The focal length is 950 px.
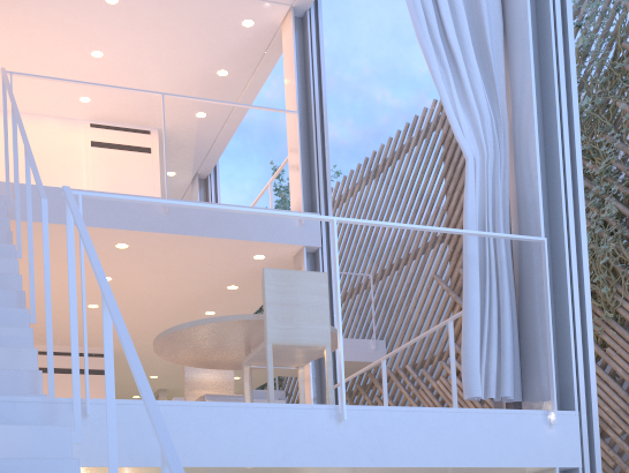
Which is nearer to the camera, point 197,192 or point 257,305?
point 257,305

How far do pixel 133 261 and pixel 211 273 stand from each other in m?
0.43

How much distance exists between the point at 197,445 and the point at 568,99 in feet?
5.21

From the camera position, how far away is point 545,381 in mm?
2778

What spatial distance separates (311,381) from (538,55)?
1885mm

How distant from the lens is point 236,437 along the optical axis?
235cm

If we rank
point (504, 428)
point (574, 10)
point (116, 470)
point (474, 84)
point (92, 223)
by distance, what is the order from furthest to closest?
1. point (574, 10)
2. point (92, 223)
3. point (474, 84)
4. point (504, 428)
5. point (116, 470)

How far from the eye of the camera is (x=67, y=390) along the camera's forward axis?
603 cm

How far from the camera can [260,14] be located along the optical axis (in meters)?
5.21

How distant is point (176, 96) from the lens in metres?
4.73

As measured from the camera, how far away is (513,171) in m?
3.10

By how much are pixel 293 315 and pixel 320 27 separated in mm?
2757

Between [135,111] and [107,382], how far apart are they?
4392mm

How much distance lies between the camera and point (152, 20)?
17.0 ft

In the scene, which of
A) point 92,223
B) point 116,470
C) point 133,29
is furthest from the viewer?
point 133,29

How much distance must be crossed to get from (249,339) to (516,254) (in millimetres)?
857

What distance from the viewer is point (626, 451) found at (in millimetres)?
4773

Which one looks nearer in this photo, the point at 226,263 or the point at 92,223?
the point at 92,223

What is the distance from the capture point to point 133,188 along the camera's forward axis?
5985 mm

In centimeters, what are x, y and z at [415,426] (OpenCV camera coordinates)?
(27, 50, 255)

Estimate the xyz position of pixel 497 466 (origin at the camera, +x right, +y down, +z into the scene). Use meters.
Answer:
(0.51, 0.62, 2.60)

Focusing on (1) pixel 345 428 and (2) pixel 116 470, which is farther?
(1) pixel 345 428

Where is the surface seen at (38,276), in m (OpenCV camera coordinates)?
(-1.38, 0.20, 4.91)
